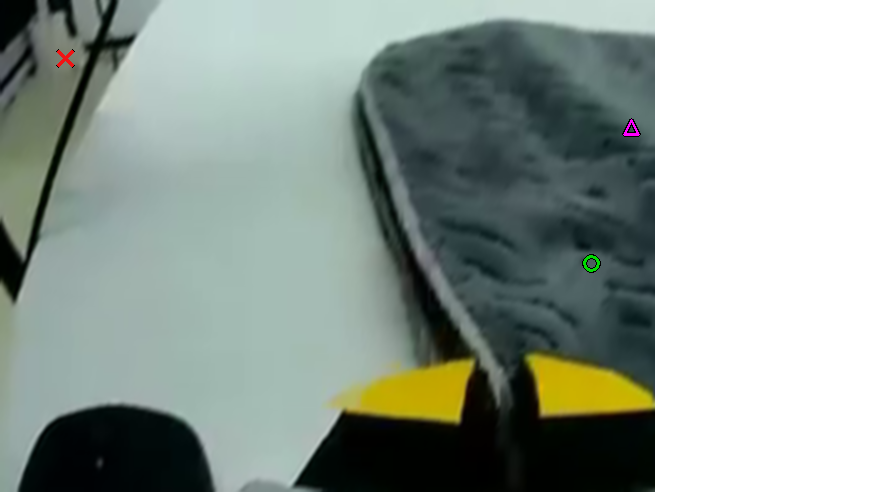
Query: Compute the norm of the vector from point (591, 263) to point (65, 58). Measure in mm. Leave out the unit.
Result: 2772
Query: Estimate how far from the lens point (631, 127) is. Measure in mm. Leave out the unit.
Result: 209
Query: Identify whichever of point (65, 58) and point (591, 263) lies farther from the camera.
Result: point (65, 58)
